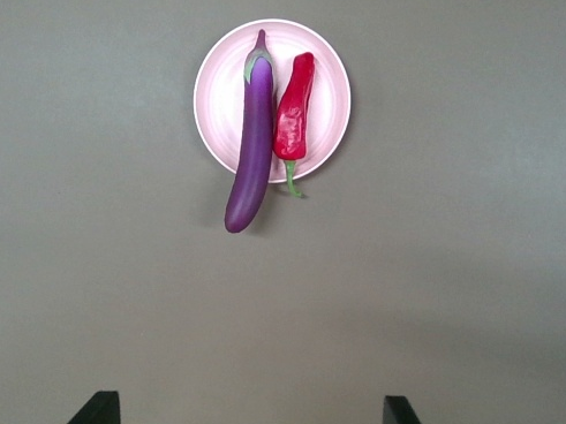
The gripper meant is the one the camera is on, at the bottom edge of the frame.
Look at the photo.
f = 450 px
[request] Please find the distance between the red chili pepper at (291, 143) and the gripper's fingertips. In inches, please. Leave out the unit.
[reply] 16.8
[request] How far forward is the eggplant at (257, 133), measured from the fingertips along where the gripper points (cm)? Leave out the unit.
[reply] 38.7
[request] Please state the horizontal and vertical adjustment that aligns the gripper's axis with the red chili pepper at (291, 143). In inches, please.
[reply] right 0.9, then up 6.3
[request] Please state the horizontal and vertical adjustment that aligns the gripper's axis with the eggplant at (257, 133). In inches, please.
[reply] left 0.7, then up 6.8
